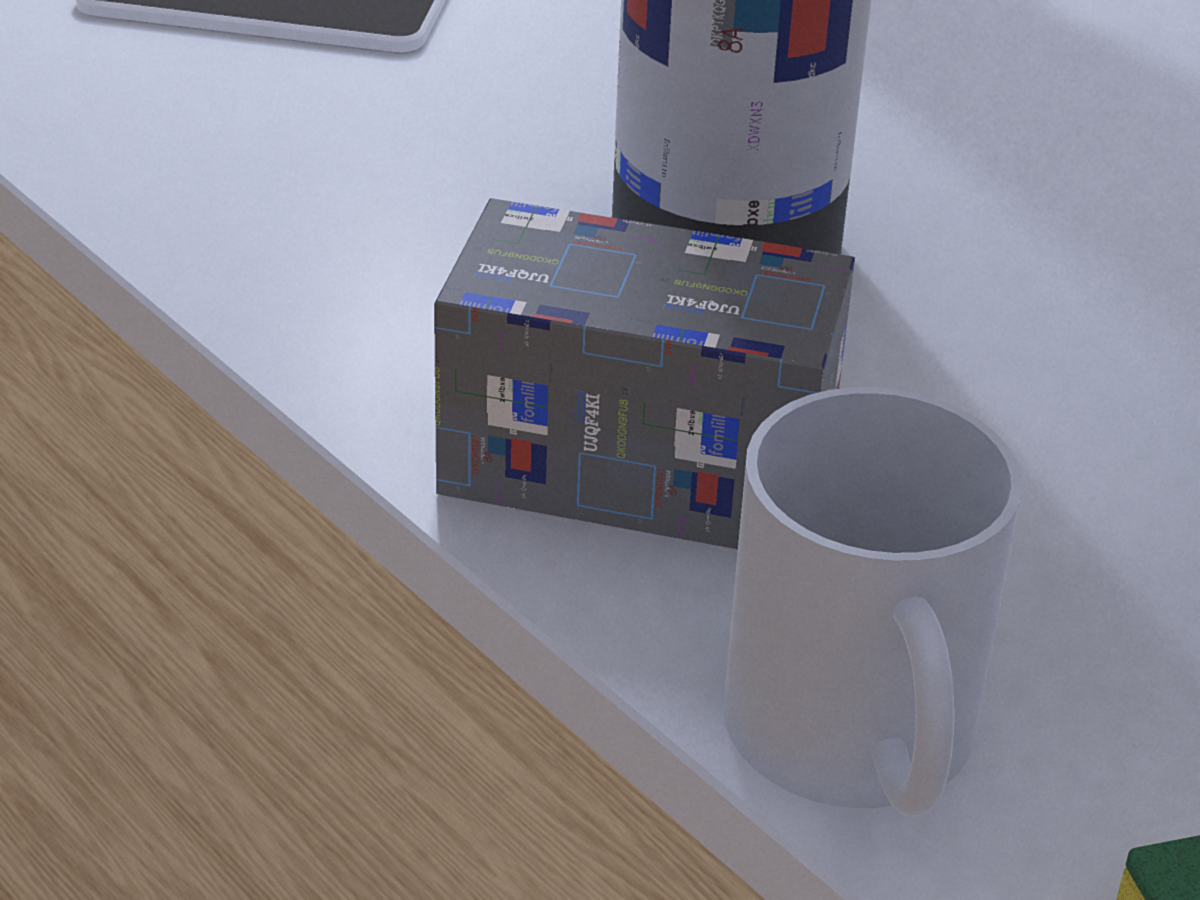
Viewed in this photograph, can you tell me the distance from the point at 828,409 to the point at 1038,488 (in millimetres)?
146

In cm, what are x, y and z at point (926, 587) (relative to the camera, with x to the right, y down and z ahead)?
(8.6, 3.6, 62.0)

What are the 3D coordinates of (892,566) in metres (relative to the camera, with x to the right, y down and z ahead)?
(0.077, 0.031, 0.614)

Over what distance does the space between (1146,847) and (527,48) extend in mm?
508

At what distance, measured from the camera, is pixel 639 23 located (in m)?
0.810

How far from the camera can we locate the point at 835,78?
0.813 metres

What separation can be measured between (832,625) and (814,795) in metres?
0.066

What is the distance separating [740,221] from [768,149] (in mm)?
31

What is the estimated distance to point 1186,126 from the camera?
981 millimetres

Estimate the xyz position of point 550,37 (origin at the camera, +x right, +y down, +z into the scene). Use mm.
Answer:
(-22, -180, 1022)

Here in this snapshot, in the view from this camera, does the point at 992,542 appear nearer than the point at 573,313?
Yes

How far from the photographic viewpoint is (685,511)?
75.3 cm

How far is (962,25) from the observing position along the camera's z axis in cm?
104.4

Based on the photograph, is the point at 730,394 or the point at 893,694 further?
the point at 730,394

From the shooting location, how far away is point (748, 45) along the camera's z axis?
0.791m

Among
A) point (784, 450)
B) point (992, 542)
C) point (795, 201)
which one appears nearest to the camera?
point (992, 542)

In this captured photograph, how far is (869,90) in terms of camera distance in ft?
3.266

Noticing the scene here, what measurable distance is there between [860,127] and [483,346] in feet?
0.976

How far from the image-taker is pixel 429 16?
101.8 centimetres

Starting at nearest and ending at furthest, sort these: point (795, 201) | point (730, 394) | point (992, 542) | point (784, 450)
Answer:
1. point (992, 542)
2. point (784, 450)
3. point (730, 394)
4. point (795, 201)

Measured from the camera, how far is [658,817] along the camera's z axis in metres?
1.601

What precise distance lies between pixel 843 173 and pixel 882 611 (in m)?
0.268

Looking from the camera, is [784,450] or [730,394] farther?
[730,394]
